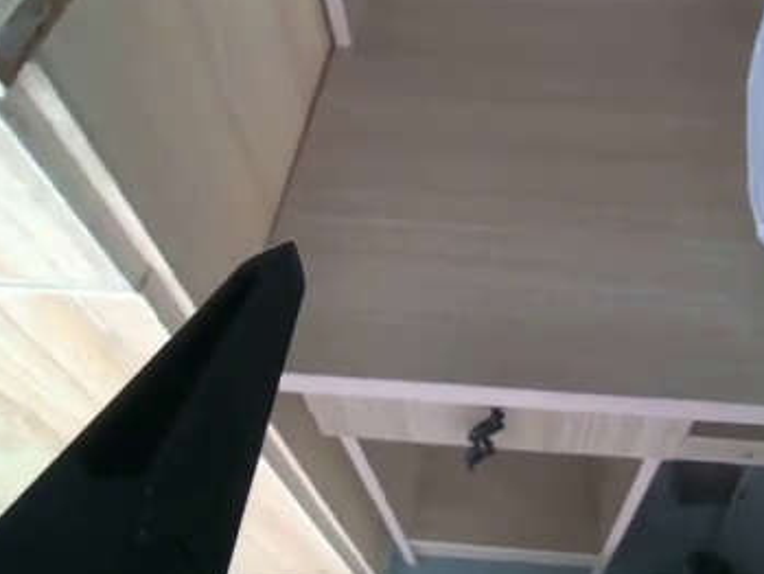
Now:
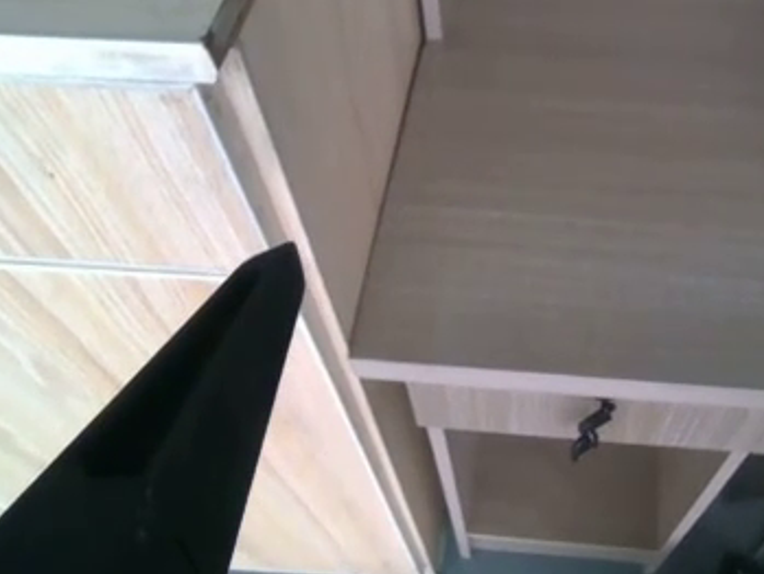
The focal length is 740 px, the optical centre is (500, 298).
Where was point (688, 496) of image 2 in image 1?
[619, 502]
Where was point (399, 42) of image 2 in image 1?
[298, 49]
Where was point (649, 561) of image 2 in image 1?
[593, 566]
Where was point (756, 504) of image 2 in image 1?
[702, 510]
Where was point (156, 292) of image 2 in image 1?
[13, 305]
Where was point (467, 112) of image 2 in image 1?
[371, 120]
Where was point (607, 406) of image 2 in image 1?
[497, 414]
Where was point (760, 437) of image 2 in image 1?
[662, 443]
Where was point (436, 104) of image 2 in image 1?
[341, 111]
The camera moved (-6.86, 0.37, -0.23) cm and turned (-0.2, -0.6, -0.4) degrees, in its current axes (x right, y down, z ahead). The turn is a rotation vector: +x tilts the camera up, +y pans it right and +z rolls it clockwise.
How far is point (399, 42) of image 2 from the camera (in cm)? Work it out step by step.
Match in image 1: (298, 49)
Lens distortion: small
Without the rotation = (298, 49) rotated by (0.2, 0.6, 0.4) degrees = (308, 45)
Disparity in x = 308 - 399 = -91 px
Pixels from centre = 308 - 500 = -192 px
Depth = (focal length · move right - pixels from centre · move ahead) / disparity = (740 · (-6.86) - (-192) · (-0.23)) / (-91) = (-5076.4 - 44.16) / (-91) = -5120.56 / (-91) = 56.3 cm
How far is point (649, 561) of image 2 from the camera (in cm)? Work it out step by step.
Match in image 1: (593, 566)
Lens distortion: small
Without the rotation = (593, 566) rotated by (0.2, 0.6, 0.4) degrees = (599, 564)
Disparity in x = 599 - 649 = -50 px
Pixels from centre = 599 - 500 = 99 px
Depth = (focal length · move right - pixels from centre · move ahead) / disparity = (740 · (-6.86) - 99 · (-0.23)) / (-50) = (-5076.4 - (-22.77)) / (-50) = -5053.63 / (-50) = 101.1 cm
